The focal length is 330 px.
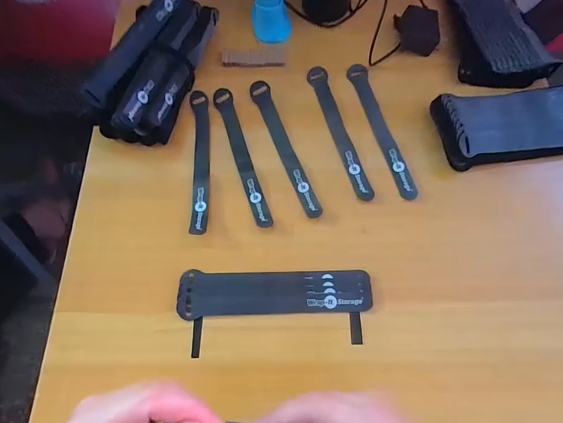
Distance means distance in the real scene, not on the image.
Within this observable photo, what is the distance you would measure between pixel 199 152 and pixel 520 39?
481mm

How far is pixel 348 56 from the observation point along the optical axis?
488 millimetres

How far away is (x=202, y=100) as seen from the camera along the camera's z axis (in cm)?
44.6

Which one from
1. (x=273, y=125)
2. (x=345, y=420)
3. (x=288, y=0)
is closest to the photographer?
(x=345, y=420)

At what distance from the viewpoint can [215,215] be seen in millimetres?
392

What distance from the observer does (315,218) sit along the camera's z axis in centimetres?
38.2

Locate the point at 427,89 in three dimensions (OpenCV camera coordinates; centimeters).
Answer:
(20.3, -17.0, 46.1)

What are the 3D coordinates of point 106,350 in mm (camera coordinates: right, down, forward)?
(-178, 141, 337)

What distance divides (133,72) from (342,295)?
0.358 meters

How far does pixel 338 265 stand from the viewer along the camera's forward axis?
360mm

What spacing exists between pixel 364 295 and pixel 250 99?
0.291 metres

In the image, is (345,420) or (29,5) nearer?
(345,420)

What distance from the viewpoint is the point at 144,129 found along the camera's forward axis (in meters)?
0.402

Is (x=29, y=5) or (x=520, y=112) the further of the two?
(x=29, y=5)

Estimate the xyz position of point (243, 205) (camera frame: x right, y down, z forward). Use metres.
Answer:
(-0.045, -0.007, 0.393)

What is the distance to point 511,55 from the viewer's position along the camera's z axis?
0.458 metres

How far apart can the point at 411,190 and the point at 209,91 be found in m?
0.293

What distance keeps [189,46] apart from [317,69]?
0.182m

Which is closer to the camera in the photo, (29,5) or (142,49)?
(142,49)

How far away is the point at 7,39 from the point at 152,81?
514 millimetres

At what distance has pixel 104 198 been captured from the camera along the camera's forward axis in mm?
412

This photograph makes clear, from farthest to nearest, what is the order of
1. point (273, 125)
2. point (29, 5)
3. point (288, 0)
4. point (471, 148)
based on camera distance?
1. point (29, 5)
2. point (288, 0)
3. point (273, 125)
4. point (471, 148)

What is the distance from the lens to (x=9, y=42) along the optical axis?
0.677 metres
